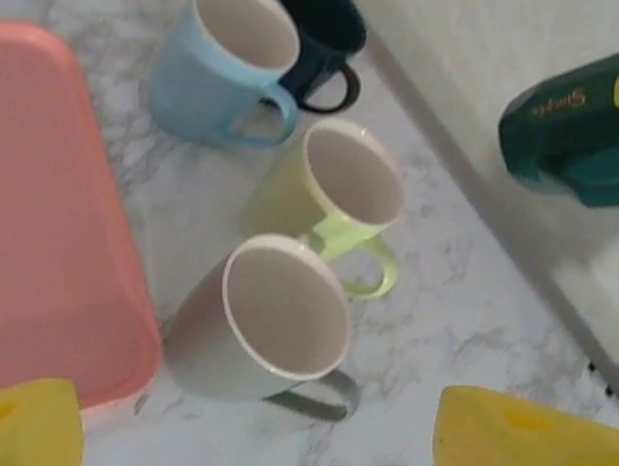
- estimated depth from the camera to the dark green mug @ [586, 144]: 38 cm
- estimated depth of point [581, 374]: 65 cm
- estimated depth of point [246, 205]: 47 cm
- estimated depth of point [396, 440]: 48 cm
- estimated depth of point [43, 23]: 46 cm
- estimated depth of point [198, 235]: 46 cm
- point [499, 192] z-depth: 74 cm
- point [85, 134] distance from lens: 43 cm
